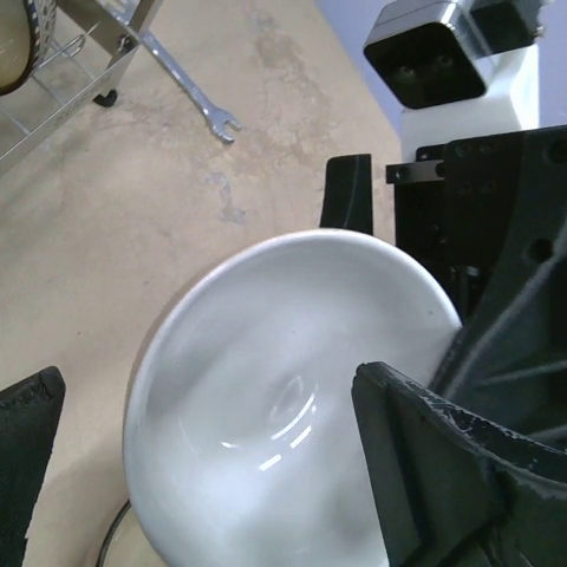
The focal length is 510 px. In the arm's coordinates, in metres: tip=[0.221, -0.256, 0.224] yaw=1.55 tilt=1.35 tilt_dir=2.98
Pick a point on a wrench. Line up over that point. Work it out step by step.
Wrench: pixel (220, 121)
Spot straight below the gripper: (195, 384)
Offset right in the picture: about 0.112 m
Offset up in the picture: about 0.330 m
Picture right, in the arm's axes = (cos(yaw), sin(yaw)) = (cos(1.55), sin(1.55)) = (0.021, 1.000)
Picture up, in the arm's axes = (-sin(yaw), cos(yaw)) = (-1.000, 0.021)
Move = offset right * picture right + offset up * picture up = 0.112 * (0.021, 1.000) + 0.330 * (-1.000, 0.021) = (-0.328, 0.119) m
Goal = tip + move = (0.221, -0.256) + (-0.328, 0.119) = (-0.107, -0.137) m
Distance to move = sqrt((-0.328)^2 + 0.119^2) = 0.349 m
Already lined up (within 0.02 m)? 0.349 >= 0.02, so no
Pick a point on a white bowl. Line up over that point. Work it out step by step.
White bowl: pixel (321, 301)
Spot straight below the gripper: (195, 384)
Offset right in the picture: about 0.033 m
Offset up in the picture: about 0.028 m
Picture right, in the arm's axes = (cos(yaw), sin(yaw)) = (cos(1.55), sin(1.55)) = (0.021, 1.000)
Picture up, in the arm's axes = (-sin(yaw), cos(yaw)) = (-1.000, 0.021)
Move = offset right * picture right + offset up * picture up = 0.033 * (0.021, 1.000) + 0.028 * (-1.000, 0.021) = (-0.027, 0.034) m
Goal = tip + move = (0.221, -0.256) + (-0.027, 0.034) = (0.194, -0.222) m
Distance to move = sqrt((-0.027)^2 + 0.034^2) = 0.043 m
Already lined up (within 0.02 m)? 0.043 >= 0.02, so no
